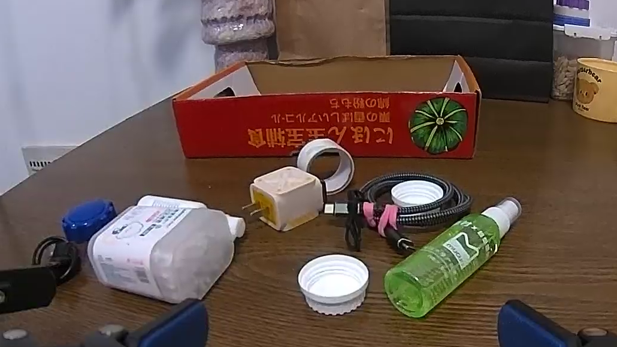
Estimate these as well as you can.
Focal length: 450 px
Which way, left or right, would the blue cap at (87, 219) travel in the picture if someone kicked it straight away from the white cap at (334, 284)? left
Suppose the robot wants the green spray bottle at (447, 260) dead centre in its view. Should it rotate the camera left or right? right
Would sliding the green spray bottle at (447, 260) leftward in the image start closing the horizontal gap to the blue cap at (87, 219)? yes
